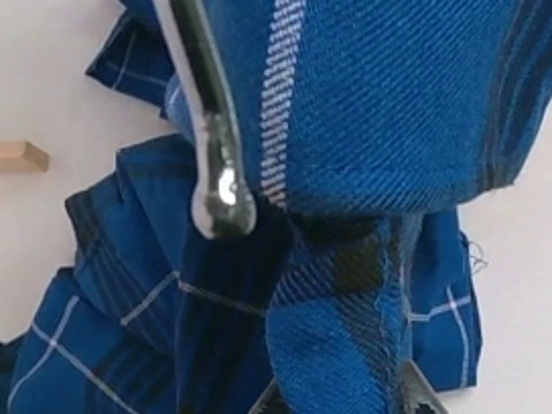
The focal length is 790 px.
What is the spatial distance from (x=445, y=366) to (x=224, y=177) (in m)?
0.300

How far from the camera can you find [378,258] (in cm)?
11.2

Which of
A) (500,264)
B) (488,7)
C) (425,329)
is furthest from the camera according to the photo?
(500,264)

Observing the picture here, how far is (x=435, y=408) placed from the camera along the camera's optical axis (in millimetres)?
112

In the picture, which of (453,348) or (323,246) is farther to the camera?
(453,348)

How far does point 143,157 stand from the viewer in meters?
0.343

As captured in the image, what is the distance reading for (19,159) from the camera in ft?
1.753

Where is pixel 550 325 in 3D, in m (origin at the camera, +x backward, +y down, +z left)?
(-0.389, 0.060, -0.140)

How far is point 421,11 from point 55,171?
0.467 meters

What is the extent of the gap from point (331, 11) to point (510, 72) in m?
0.036

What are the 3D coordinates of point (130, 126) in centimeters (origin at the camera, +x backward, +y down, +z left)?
(-53.0, -5.1, 9.2)

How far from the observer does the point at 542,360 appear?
38.4 cm

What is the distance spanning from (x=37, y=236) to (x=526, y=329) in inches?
12.39

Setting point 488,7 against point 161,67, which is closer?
point 488,7

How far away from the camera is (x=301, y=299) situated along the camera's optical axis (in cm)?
11.3

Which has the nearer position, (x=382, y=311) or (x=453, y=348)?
(x=382, y=311)

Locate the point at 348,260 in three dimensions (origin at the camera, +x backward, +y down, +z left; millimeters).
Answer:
(-112, 8, -10)

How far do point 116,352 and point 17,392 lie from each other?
0.069 m

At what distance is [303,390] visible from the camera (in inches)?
4.37

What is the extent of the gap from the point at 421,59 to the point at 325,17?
1.4 centimetres

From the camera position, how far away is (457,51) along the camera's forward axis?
0.348ft

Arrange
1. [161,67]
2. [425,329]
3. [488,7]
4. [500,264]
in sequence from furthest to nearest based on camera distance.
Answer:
1. [161,67]
2. [500,264]
3. [425,329]
4. [488,7]

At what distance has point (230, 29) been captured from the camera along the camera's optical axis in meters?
0.102
